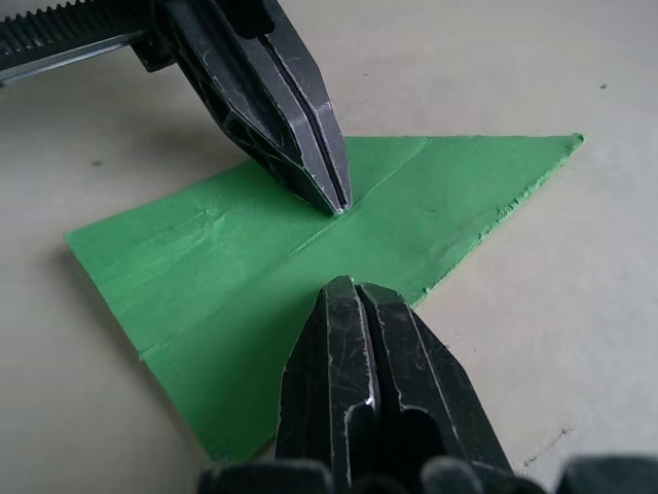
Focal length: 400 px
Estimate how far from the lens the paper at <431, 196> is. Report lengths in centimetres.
12.8 centimetres
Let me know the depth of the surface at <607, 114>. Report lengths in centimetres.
15.0 centimetres
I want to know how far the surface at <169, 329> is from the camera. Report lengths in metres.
0.102 metres
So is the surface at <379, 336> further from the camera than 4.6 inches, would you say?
no
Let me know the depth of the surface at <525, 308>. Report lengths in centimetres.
10.7 centimetres
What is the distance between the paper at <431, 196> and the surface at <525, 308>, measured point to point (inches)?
1.7 inches
